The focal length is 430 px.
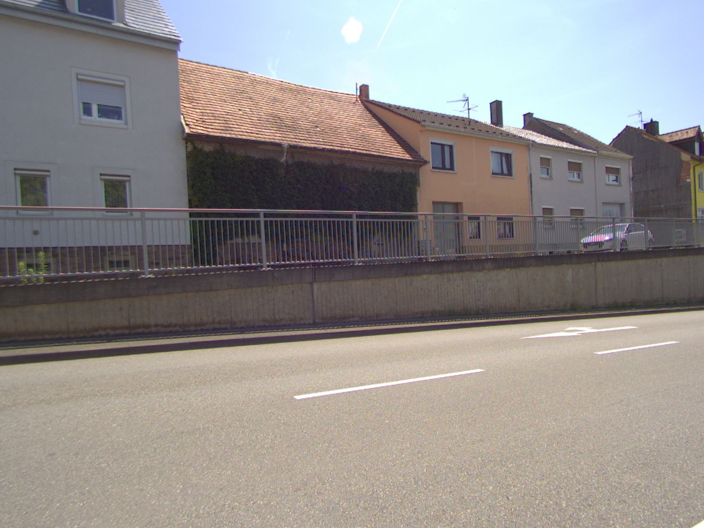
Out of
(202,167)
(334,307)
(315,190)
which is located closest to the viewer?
(334,307)

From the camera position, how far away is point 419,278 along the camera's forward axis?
12.1 meters

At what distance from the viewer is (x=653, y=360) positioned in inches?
287

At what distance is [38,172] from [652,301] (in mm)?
22956

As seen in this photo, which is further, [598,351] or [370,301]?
[370,301]

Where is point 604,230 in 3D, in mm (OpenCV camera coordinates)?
(9908, -1277, 17579)

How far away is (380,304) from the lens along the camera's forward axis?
1139 cm

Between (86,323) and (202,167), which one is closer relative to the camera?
(86,323)

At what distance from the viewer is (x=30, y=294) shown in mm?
7227

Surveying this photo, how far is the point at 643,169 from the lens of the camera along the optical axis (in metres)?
42.5

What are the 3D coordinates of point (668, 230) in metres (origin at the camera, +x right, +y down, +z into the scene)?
(14.23, -1.47, 20.31)

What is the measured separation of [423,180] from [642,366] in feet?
51.7

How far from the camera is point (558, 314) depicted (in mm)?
13725

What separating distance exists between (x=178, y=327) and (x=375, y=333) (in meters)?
4.18

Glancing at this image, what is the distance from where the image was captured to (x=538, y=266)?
49.5 ft

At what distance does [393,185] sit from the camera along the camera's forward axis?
20134 mm

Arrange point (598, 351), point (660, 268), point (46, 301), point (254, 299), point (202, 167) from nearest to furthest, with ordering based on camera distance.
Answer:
point (46, 301), point (598, 351), point (254, 299), point (202, 167), point (660, 268)

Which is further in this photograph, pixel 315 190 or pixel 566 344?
pixel 315 190

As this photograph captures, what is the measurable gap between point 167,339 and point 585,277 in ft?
49.0

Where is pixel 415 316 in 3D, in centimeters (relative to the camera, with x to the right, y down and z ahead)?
(166, 134, 1165)

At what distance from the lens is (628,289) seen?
18.2 m

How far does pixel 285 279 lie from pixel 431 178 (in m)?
14.0

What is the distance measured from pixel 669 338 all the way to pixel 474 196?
14.8 meters
